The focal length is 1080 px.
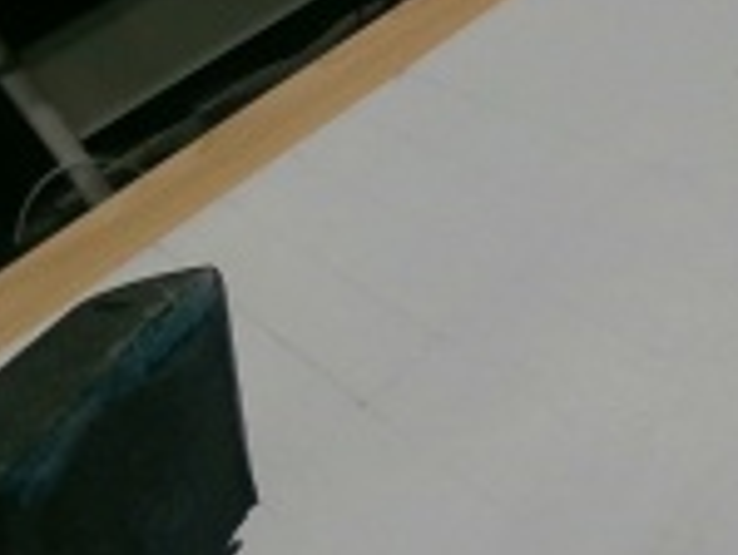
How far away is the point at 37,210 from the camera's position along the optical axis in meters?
1.703

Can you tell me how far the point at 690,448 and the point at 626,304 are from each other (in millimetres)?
58

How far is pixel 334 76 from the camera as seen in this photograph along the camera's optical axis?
51.4 cm

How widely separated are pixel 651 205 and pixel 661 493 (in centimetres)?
11.2

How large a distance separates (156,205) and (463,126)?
0.153m

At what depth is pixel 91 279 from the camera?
45.4 cm

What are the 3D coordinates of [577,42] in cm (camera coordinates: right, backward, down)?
(8.1, -41.5, -9.0)

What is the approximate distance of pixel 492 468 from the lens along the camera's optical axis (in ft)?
0.873

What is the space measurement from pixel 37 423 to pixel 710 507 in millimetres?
183

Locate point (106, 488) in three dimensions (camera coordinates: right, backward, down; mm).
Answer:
(-19, -83, 16)

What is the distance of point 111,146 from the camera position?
1731 mm

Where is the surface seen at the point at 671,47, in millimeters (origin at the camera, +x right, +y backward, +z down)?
(110, -386, -84)

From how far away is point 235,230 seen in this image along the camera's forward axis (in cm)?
41.0

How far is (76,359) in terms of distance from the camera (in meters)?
0.090

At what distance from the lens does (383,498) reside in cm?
27.5

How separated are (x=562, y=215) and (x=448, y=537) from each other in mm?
122

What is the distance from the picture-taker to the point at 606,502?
24.2 centimetres
